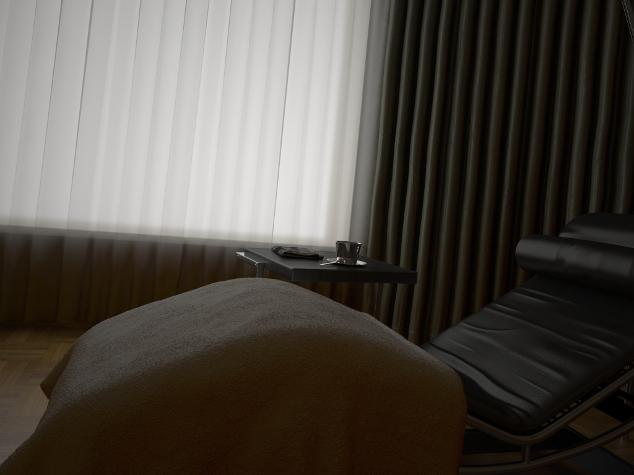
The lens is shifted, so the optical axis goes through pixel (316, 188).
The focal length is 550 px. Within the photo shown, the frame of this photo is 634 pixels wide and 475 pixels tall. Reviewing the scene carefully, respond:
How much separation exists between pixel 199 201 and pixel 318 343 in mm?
1852

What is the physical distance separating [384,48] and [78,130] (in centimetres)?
166

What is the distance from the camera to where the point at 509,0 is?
8.75ft

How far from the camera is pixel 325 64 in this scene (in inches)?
117

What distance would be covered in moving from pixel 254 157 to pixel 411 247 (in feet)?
3.10

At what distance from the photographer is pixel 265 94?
2.84 metres

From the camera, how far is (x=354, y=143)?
3040mm

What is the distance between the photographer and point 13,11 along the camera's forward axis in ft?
8.26

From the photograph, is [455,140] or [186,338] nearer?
[186,338]

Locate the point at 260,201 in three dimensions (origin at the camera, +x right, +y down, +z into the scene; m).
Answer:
(-0.30, 0.07, 2.86)

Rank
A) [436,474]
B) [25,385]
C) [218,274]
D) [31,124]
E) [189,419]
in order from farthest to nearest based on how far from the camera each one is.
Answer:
1. [218,274]
2. [31,124]
3. [25,385]
4. [436,474]
5. [189,419]

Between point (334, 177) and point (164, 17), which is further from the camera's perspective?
point (334, 177)

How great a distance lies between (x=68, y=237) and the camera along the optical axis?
259cm

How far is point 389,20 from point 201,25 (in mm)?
1005

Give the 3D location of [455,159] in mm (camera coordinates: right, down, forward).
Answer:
(694, -142, 2730)

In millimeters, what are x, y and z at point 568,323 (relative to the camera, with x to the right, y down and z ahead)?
(692, 374, 1508)

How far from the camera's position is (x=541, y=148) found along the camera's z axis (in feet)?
8.58

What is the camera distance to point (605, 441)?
126 cm

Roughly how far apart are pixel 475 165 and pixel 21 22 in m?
2.26

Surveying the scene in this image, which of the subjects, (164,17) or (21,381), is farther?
(164,17)

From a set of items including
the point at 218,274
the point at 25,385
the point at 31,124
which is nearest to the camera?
the point at 25,385

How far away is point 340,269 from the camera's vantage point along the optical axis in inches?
73.5

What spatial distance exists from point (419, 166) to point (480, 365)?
1.47m
